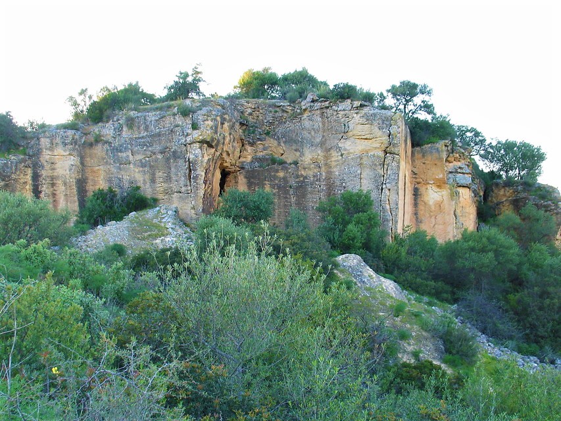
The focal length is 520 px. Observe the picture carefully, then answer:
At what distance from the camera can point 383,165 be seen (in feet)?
72.1

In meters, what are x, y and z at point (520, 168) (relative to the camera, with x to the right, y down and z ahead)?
(12.89, -2.28, 27.70)

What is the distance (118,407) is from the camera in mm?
5582

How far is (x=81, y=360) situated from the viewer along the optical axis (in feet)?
22.1

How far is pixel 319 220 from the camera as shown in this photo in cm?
2195

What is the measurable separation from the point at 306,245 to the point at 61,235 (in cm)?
783

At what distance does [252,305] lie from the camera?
788 centimetres

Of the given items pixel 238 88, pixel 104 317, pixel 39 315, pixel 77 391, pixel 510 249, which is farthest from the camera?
pixel 238 88

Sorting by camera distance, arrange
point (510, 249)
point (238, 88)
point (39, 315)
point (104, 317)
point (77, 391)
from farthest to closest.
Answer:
point (238, 88) → point (510, 249) → point (104, 317) → point (39, 315) → point (77, 391)

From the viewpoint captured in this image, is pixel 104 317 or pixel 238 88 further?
pixel 238 88

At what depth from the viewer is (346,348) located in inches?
332

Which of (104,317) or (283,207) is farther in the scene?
(283,207)

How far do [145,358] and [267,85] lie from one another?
74.6ft

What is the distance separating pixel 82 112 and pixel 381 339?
19.1 m

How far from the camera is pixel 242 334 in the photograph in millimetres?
7672

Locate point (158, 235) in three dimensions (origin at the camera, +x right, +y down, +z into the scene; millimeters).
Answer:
(-4457, 899, 18797)

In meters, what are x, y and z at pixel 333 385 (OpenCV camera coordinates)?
(0.76, 2.48, 7.31)

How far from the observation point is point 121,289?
11445mm

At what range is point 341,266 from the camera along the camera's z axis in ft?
52.9

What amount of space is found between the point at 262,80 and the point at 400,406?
72.3 feet

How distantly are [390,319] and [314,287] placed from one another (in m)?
5.40

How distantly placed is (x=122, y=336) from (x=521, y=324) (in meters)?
14.3
